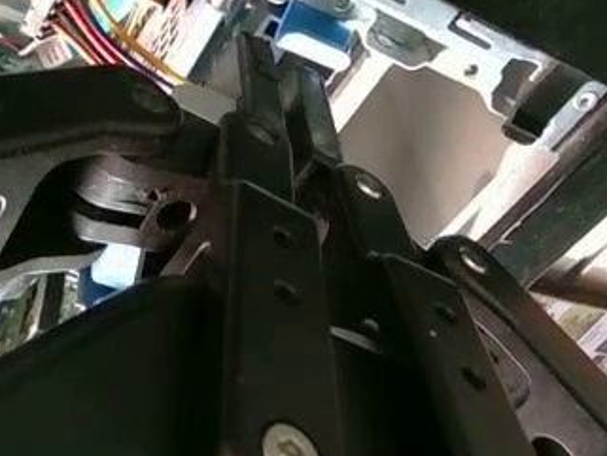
**Question:** depth check: the spot at pixel 311,205 vs the spot at pixel 19,157, which is farther
**Answer:** spot at pixel 311,205

**Question:** depth check: the spot at pixel 564,210 vs the spot at pixel 135,8, which is farther
**Answer:** spot at pixel 135,8

**Question:** depth check: the spot at pixel 288,116 vs the spot at pixel 341,97, which is farther
**Answer:** spot at pixel 341,97

